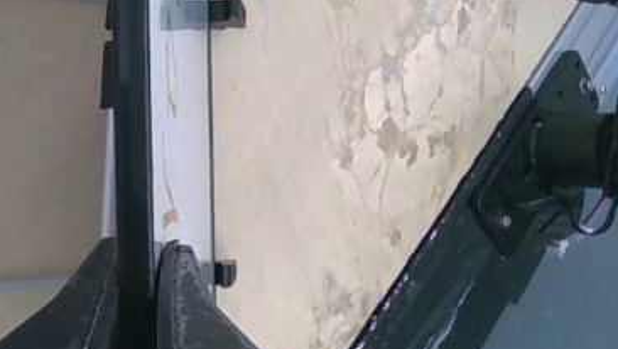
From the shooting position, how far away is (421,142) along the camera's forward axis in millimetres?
576

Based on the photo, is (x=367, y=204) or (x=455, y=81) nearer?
(x=367, y=204)

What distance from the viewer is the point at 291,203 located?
19.14 inches

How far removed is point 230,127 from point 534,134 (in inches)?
12.64

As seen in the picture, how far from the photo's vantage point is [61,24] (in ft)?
1.189

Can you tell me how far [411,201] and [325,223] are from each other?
92 mm

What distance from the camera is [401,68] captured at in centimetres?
55.6

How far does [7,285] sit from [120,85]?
27.8 centimetres

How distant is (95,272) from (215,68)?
0.329 meters

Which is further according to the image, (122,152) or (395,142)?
(395,142)

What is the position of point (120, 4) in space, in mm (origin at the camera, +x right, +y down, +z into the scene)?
(-30, -27, 112)

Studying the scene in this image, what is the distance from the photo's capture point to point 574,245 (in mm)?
730

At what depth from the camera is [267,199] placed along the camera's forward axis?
471 mm

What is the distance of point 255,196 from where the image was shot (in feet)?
1.521

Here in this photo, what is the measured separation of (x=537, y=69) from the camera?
26.90 inches

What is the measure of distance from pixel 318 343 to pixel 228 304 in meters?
0.087

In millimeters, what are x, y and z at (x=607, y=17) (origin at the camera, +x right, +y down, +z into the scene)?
(286, -155, 757)

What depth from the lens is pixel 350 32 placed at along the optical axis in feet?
1.690

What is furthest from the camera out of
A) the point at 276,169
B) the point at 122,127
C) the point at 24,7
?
the point at 276,169

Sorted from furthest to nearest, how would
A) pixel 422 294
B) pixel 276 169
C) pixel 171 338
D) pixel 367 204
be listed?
pixel 422 294 > pixel 367 204 > pixel 276 169 > pixel 171 338

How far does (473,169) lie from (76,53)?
0.364 m

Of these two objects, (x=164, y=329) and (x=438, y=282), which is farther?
(x=438, y=282)

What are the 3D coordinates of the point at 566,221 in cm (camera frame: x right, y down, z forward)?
(22.8, 4.2, 70.5)
